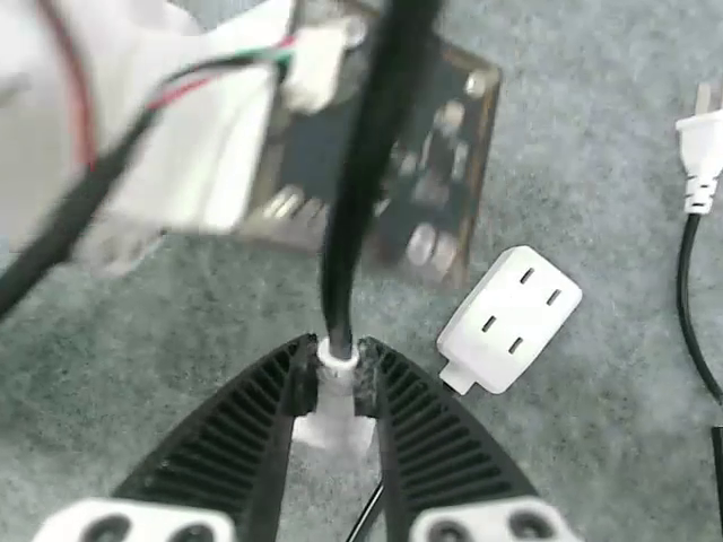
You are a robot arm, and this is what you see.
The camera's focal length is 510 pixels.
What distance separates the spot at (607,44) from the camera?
8.3 inches.
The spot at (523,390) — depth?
7.9 inches.
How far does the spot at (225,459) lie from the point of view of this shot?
3.5 inches.
